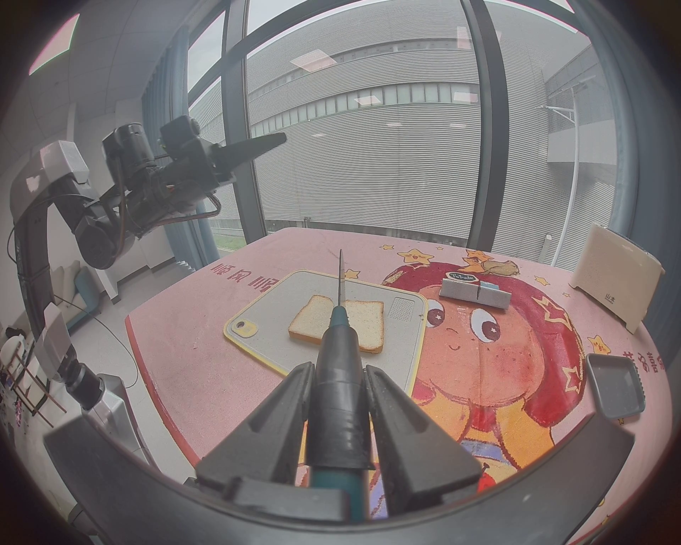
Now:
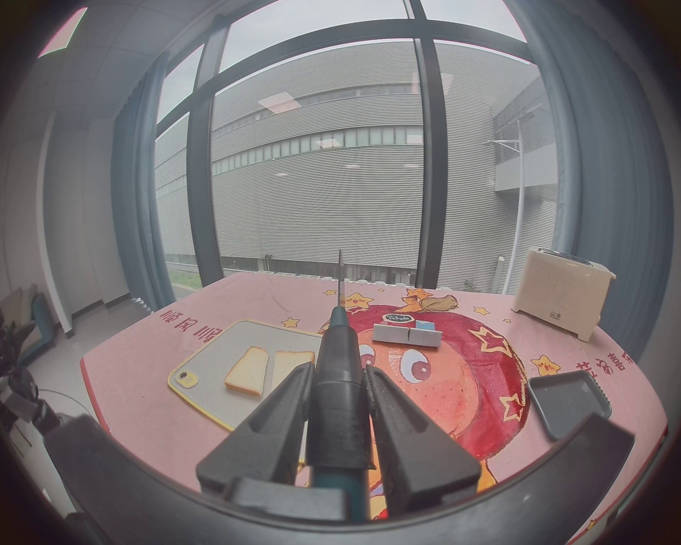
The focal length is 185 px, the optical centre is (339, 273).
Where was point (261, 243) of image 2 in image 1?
[305, 204]
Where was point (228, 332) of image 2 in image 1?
[285, 282]
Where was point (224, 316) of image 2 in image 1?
[278, 268]
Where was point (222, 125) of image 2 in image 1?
[256, 88]
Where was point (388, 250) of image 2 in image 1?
[439, 213]
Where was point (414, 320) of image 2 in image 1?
[478, 281]
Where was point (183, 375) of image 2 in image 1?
[240, 324]
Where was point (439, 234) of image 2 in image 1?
[496, 198]
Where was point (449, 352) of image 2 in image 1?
[515, 316]
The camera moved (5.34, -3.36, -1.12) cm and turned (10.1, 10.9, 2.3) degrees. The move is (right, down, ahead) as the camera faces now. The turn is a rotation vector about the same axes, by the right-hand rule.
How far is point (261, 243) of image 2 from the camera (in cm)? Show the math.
Same point in image 1: (305, 204)
Lens distortion: small
Corrected for the turn = (305, 204) rotated by (-10.1, -10.9, -2.3) degrees = (267, 239)
Parallax in x = 267 - 261 = 6 px, too small to triangulate
Depth: about 113.1 cm
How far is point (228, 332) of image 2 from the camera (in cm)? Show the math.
Same point in image 1: (285, 282)
Lens distortion: too large to triangulate
Depth: about 31.5 cm
